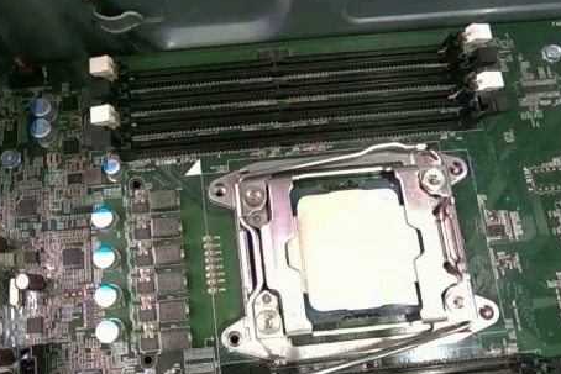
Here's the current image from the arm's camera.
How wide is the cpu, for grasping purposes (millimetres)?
Roughly 46 mm
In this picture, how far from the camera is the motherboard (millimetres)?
Roughly 182 mm
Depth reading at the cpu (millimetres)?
Roughly 178 mm
